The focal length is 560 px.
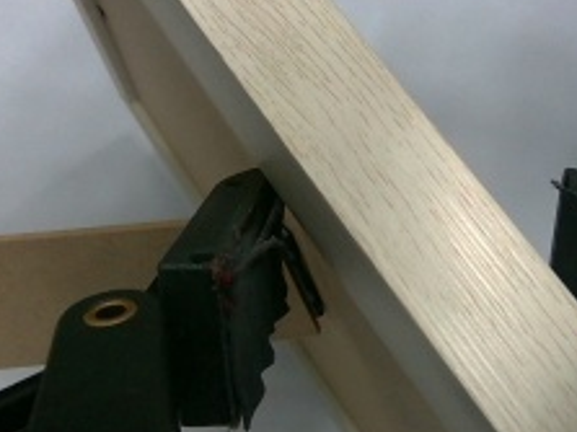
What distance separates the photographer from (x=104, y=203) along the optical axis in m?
0.314

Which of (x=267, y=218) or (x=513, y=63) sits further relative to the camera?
(x=513, y=63)

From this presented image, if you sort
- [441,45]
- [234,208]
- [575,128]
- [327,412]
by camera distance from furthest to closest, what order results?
[441,45], [575,128], [327,412], [234,208]

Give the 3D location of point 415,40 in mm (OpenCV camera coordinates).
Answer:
(81, -113, 348)

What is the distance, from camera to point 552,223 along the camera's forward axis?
287 millimetres

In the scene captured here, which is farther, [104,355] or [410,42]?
[410,42]

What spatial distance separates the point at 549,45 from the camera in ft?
1.111

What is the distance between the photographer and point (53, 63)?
0.357m

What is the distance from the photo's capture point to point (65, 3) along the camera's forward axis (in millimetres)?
380

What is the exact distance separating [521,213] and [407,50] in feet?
0.417

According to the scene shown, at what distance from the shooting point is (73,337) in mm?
68

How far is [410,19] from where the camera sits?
355 millimetres

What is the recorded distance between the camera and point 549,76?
32.9cm

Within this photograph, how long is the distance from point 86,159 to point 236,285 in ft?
0.898

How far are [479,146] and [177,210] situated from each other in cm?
17.2

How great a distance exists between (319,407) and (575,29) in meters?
0.285

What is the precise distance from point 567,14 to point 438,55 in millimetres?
99

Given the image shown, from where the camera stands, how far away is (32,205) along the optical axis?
0.316 metres

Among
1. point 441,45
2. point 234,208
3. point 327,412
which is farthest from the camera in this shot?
point 441,45

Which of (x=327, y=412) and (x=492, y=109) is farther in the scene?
(x=492, y=109)

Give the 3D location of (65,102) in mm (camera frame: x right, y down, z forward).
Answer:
(-127, -67, 344)

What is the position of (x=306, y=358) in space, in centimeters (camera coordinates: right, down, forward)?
(0.9, 6.6, 26.5)

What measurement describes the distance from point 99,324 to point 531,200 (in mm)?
273
